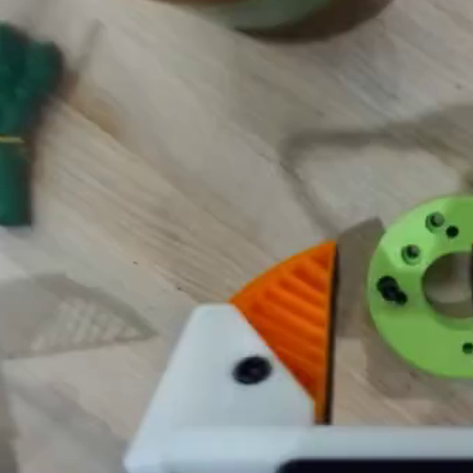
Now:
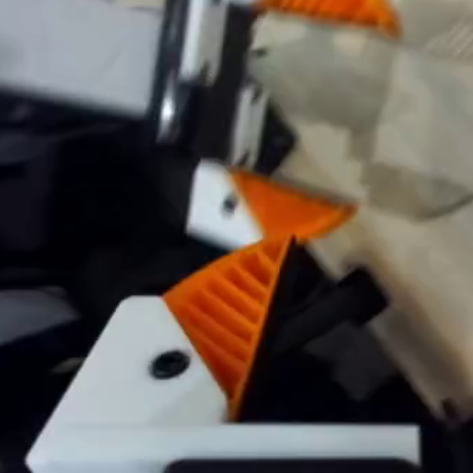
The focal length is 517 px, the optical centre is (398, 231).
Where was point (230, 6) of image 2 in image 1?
out of view
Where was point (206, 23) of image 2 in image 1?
out of view
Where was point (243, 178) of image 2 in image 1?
out of view
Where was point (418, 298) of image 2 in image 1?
out of view
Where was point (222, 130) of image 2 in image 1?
out of view
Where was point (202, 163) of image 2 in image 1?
out of view
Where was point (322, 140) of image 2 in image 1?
out of view
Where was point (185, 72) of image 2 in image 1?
out of view
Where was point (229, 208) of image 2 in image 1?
out of view
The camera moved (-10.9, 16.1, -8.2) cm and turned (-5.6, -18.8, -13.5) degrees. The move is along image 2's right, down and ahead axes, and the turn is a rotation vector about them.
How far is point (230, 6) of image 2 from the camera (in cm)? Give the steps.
In image 1: out of view, so can't triangulate
Depth ≈ 28.2 cm
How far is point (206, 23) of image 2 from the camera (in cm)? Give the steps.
In image 1: out of view, so can't triangulate
Depth ≈ 27.5 cm
